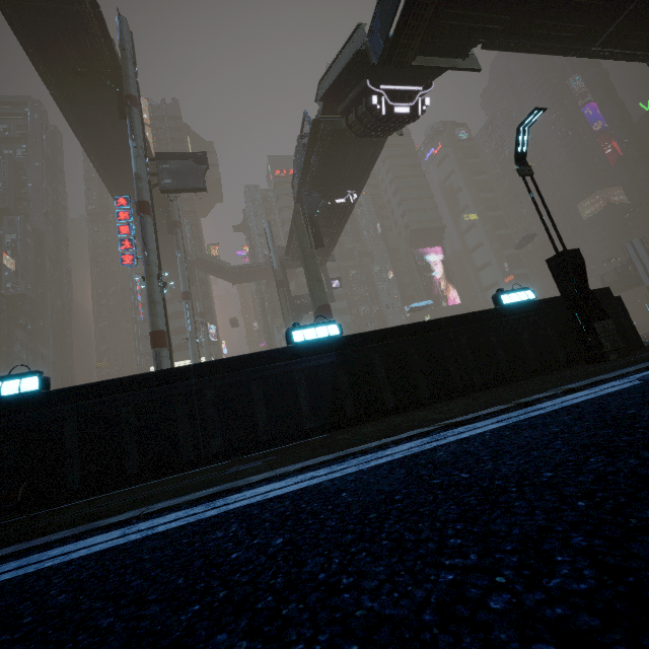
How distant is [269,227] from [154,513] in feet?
132

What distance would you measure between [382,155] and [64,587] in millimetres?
87814

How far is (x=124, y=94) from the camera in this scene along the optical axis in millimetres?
23547

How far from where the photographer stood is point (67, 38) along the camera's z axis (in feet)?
74.6

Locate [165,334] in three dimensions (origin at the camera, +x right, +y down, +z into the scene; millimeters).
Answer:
(-9621, 584, 19672)

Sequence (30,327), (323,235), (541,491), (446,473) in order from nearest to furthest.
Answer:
1. (541,491)
2. (446,473)
3. (323,235)
4. (30,327)

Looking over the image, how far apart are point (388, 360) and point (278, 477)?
466cm

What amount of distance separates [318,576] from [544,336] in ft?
31.2

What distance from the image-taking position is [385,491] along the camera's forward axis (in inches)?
74.6

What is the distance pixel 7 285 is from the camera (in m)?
53.9

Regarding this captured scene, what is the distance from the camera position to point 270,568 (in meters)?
1.27

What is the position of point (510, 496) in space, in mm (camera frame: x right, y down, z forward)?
(800, 739, 1395)

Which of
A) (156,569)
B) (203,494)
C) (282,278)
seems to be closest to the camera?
(156,569)

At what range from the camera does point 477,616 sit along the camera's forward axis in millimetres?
765

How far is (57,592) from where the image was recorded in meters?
1.57

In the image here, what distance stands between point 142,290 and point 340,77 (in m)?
56.0

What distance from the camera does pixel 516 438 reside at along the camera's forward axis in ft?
7.84

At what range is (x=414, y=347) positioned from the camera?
25.2 ft

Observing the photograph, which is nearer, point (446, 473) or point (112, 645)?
point (112, 645)

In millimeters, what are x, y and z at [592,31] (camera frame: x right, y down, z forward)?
(12450, -13580, 15062)

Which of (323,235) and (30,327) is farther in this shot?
(30,327)

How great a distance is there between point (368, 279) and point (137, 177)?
53827mm

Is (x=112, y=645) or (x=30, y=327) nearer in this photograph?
(x=112, y=645)
